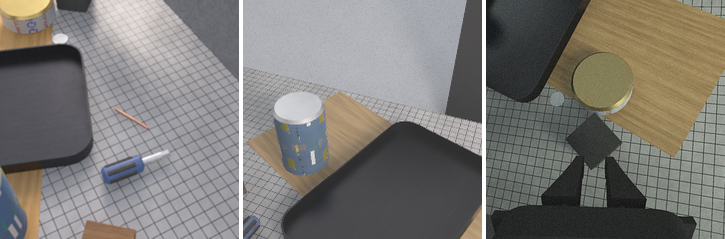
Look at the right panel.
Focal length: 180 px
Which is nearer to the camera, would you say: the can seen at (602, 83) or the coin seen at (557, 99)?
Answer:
The can sits closer.
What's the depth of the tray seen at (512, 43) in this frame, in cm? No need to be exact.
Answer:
Close to 30 cm.
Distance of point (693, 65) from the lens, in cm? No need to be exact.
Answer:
I'd estimate 27 cm.
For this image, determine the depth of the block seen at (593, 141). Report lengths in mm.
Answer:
Roughly 215 mm from the viewpoint.
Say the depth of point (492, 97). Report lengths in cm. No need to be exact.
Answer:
Roughly 29 cm.
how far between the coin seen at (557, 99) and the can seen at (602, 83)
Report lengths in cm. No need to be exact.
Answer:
That's roughly 8 cm.
